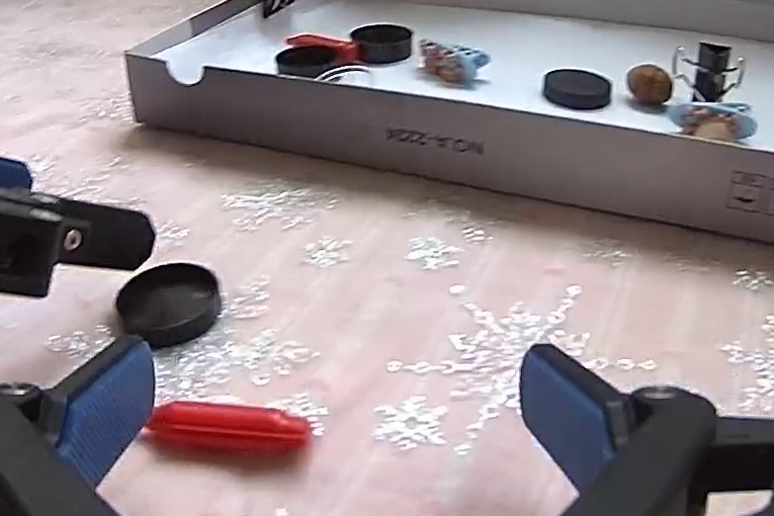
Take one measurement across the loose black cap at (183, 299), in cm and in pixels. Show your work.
Real span ≈ 3.3 cm
Edges: (119, 325), (219, 285)
Span in the image = √((219 − 119)² + (325 − 285)²) = 108 px
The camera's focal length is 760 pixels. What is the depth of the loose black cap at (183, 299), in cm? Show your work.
Distance from the camera = focal length × real span ÷ span in the image = 760 × 3.3 ÷ 108 = 23.2 cm
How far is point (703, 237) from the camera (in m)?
0.243
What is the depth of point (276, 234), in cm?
26.2
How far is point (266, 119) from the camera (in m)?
0.306
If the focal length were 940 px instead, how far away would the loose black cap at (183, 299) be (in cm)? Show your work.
Distance from the camera = focal length × real span ÷ span in the image = 940 × 3.3 ÷ 108 = 28.7 cm
